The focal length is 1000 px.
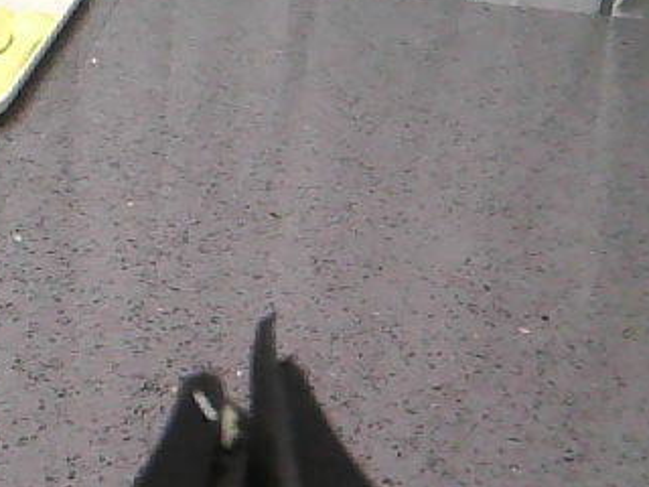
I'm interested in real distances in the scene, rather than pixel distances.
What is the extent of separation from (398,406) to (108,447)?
0.104 meters

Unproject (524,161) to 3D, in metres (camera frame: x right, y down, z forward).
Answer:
(0.107, -0.045, 0.551)

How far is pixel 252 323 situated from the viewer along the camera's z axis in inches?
15.47

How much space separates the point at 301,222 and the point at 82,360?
5.47 inches

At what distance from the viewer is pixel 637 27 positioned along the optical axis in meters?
0.775

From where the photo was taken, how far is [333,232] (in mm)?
459

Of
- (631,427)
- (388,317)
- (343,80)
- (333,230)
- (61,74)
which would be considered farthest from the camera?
(343,80)

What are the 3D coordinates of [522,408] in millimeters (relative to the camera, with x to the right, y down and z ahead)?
(70, 59, 374)

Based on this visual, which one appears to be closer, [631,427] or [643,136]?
[631,427]

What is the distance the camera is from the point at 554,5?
0.784 m

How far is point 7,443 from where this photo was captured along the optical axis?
31.9 centimetres

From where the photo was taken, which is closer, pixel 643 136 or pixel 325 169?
pixel 325 169

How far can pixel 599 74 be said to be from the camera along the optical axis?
678 mm

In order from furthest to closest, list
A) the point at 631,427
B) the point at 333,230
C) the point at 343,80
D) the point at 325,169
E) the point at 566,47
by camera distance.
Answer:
1. the point at 566,47
2. the point at 343,80
3. the point at 325,169
4. the point at 333,230
5. the point at 631,427

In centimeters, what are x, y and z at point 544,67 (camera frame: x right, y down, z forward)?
(14.5, -11.7, 67.7)

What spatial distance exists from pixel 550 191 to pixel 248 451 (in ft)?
1.468

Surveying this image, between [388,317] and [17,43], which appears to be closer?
[388,317]

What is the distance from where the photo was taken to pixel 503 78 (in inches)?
25.70

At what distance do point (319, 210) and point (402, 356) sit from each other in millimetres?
108

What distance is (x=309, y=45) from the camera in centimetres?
65.8

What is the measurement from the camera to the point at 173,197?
1.523 ft

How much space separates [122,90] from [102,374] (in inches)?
9.67

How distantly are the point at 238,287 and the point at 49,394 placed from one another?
9.8cm
